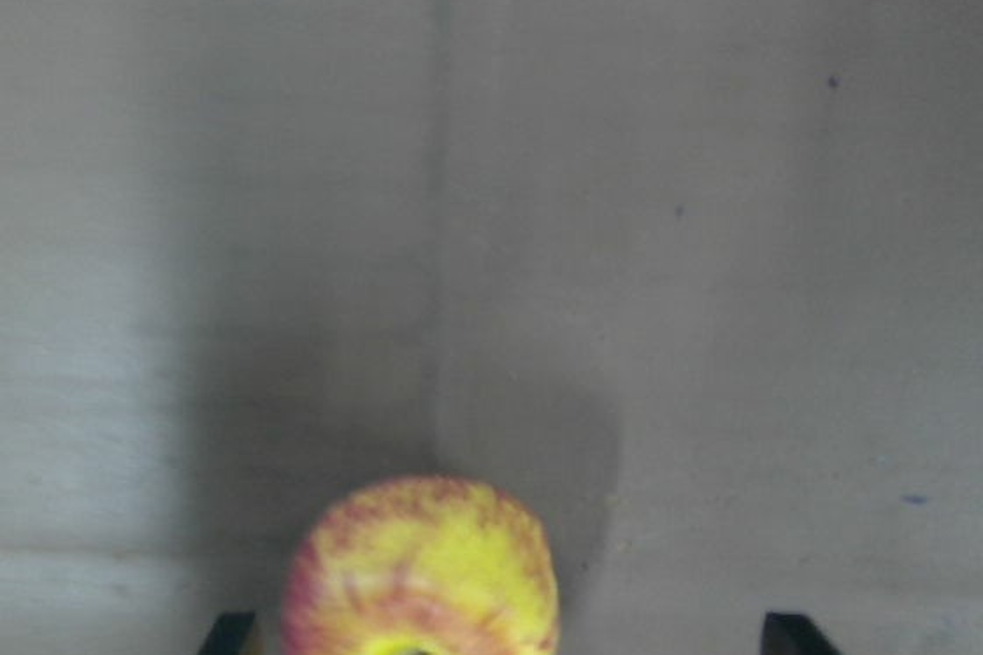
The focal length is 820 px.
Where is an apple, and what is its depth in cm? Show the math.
Position in the image: (418, 629)
Opposite edges: (283, 633), (557, 633)
Apparent size = 557 − 283 = 274 px
Physical size ≈ 5.0 cm
Distance = focal length × physical size ÷ apparent size = 820 × 5.0 ÷ 274 = 15.0 cm
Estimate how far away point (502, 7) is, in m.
0.175
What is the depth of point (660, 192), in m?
0.184
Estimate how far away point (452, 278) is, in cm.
18.9
